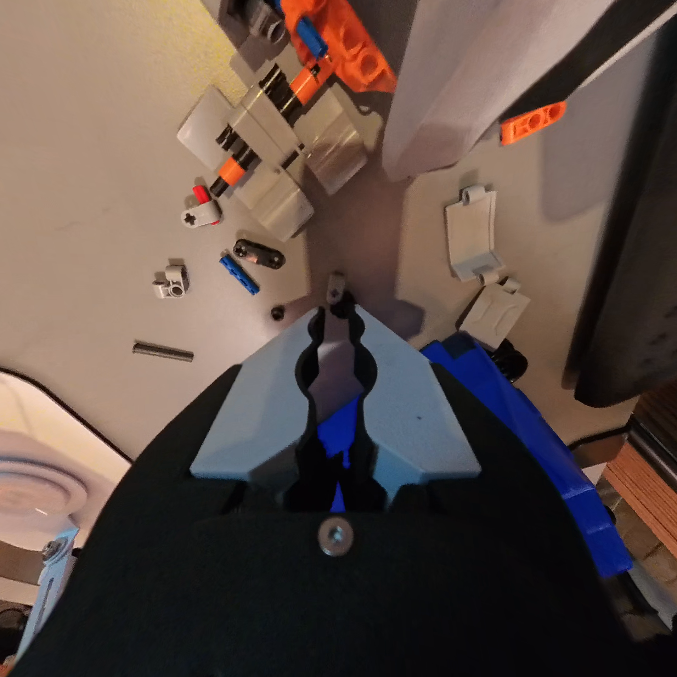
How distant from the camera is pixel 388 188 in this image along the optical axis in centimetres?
13.3

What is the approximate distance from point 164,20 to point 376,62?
0.07m

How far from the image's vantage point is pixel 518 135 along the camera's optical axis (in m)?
0.12

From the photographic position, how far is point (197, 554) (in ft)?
0.15

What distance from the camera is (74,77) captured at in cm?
9.9

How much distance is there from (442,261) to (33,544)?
0.45 meters

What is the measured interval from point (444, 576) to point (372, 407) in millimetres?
39

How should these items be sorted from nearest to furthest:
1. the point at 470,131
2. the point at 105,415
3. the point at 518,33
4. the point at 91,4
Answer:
the point at 518,33
the point at 470,131
the point at 91,4
the point at 105,415

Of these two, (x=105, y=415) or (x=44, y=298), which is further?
(x=105, y=415)

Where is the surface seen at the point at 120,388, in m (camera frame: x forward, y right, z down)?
(0.183, -0.140, 0.031)

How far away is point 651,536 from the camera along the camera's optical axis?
8.911 ft

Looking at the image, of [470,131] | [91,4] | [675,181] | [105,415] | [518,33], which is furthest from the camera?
[105,415]

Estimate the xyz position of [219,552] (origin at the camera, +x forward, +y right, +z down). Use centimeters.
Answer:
(4.7, -2.0, 3.5)

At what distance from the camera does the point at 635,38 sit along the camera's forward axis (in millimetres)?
65

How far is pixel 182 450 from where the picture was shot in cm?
6.8

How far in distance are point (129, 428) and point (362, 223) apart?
0.21 meters

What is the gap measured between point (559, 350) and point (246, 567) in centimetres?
24.8

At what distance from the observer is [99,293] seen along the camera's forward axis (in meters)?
0.14

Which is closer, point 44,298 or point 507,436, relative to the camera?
point 507,436

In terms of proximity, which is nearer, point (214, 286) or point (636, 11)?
point (636, 11)

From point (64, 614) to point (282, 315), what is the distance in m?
0.13

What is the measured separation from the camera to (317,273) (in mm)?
154

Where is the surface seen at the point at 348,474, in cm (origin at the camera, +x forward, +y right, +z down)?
(16.6, 0.6, 7.9)
